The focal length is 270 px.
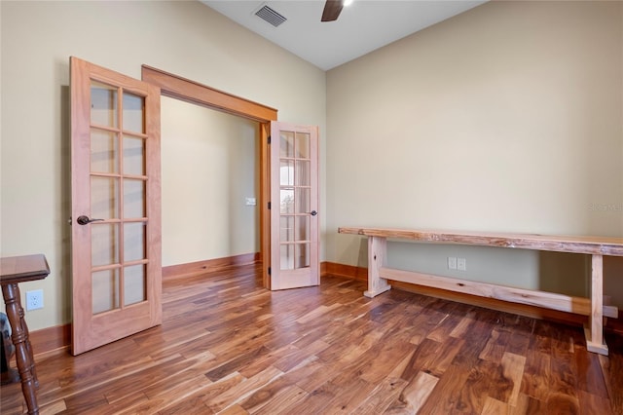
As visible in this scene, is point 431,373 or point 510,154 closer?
point 431,373

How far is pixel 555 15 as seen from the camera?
231cm

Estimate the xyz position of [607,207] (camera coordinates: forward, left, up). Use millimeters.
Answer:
(2117, -2319, 4)

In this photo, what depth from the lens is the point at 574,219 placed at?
87.9 inches

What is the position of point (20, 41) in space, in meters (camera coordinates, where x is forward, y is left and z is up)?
(1.72, 1.85, 1.05)

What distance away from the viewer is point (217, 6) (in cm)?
266

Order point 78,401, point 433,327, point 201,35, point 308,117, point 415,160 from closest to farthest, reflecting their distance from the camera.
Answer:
point 78,401, point 433,327, point 201,35, point 415,160, point 308,117

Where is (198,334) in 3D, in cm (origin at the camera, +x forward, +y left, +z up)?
(206, 86, -97)

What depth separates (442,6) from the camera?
8.82 ft

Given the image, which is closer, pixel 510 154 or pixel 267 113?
pixel 510 154

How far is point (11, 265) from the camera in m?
1.34

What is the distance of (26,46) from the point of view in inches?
68.4

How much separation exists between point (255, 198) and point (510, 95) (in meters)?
3.83

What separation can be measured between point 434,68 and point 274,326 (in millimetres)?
3088

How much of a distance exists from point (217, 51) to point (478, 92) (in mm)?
2650

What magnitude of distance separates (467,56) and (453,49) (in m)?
0.18

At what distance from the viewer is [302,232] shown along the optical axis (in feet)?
11.3

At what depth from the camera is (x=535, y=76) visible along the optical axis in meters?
2.40

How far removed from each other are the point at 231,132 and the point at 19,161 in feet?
9.84

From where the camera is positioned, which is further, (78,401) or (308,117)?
(308,117)

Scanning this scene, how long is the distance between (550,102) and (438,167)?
1023 mm

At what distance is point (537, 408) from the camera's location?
4.22 ft

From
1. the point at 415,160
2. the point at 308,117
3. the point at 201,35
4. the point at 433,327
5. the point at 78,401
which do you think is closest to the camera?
the point at 78,401
